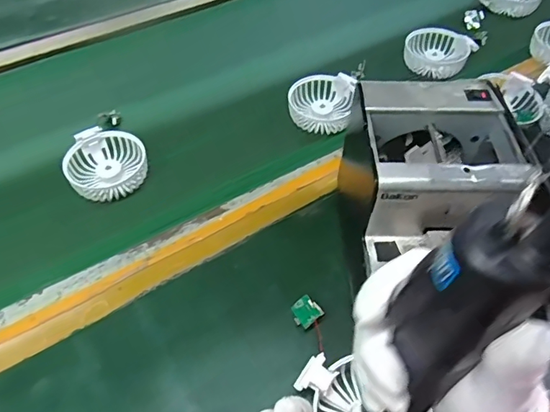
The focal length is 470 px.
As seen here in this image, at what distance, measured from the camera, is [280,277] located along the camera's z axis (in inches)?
18.04

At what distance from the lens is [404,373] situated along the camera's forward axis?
22.8 cm

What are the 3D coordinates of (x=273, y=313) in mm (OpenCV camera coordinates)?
(-1, 99, 437)

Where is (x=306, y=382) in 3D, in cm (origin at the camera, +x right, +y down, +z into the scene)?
(2.5, 14.0, 37.4)

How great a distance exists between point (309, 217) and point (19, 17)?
607 millimetres

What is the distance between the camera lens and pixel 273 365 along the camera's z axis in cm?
41.1

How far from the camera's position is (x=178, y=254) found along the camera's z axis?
19.01 inches

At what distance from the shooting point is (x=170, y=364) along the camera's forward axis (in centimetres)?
41.2

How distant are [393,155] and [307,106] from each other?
0.621ft

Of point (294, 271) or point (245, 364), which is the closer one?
point (245, 364)

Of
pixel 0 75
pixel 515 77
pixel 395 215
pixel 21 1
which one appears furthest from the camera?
pixel 21 1

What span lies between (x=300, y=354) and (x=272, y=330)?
32 millimetres

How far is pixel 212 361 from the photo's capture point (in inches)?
16.26

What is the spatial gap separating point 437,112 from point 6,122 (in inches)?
25.91

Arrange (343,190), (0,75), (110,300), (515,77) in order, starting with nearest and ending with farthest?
(110,300)
(343,190)
(515,77)
(0,75)

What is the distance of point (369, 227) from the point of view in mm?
395

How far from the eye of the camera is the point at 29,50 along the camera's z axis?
738 millimetres

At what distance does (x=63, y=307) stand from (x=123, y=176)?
0.161 m

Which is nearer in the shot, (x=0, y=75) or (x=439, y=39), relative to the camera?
(x=439, y=39)

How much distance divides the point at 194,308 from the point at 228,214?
113 mm

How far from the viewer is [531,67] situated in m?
0.646

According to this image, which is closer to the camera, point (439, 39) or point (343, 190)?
point (343, 190)

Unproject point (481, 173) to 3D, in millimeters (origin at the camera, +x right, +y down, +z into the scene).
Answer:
(156, -25, 357)
